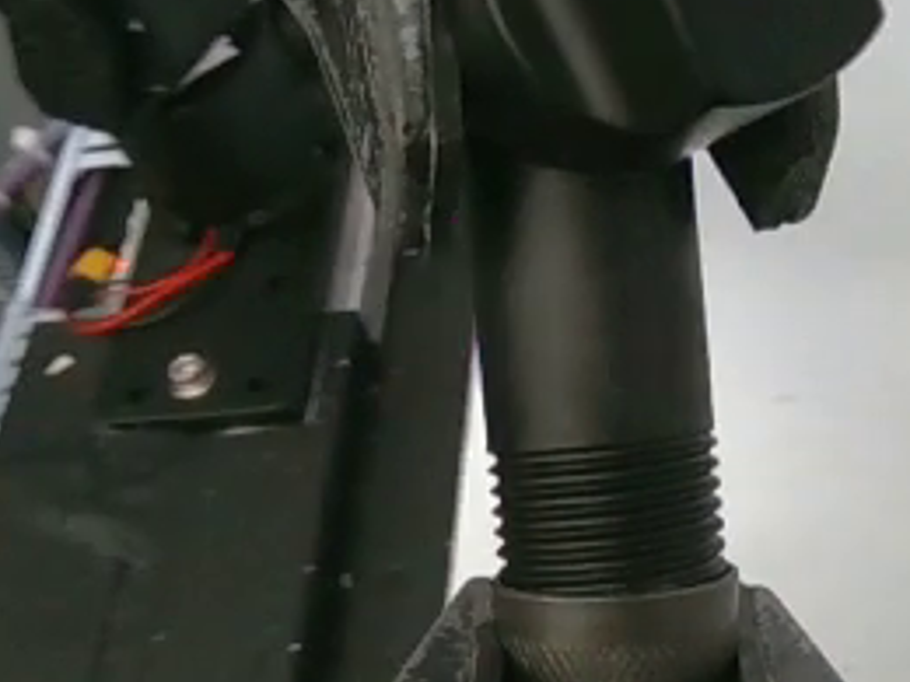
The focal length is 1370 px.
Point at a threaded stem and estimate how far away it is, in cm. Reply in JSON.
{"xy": [600, 519], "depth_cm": 11.7}
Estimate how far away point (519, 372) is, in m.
0.117
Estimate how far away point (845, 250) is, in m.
0.428
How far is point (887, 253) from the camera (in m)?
0.425
